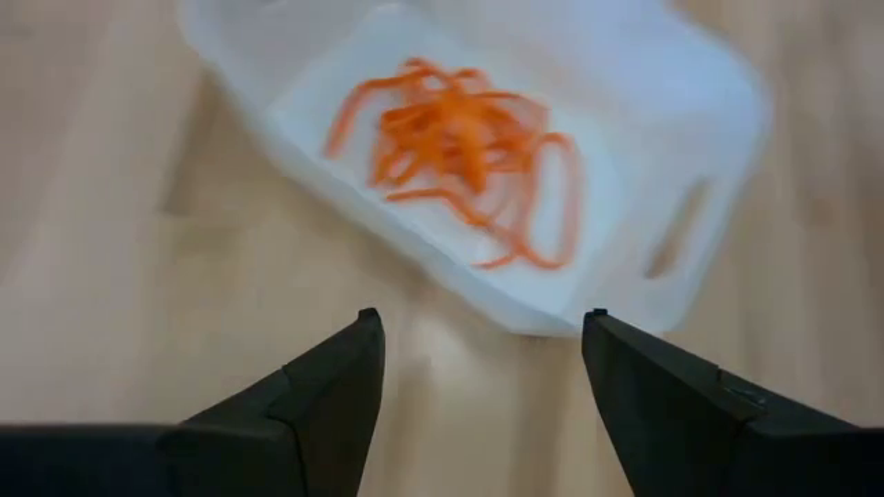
Distance from the claw tips to the white basket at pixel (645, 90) is estimated at 23.9 cm.
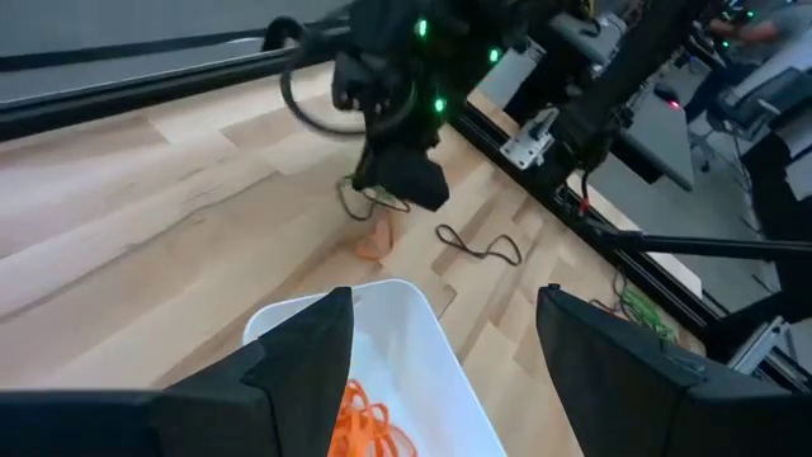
Distance from the claw tips to the white basket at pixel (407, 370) is estimated at 25.0 cm.
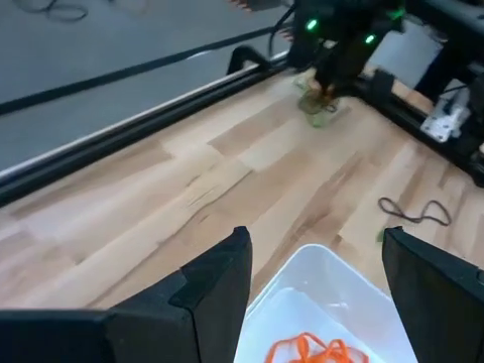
Distance from the claw tips to the white basket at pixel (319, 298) is estimated at 26.1 cm.
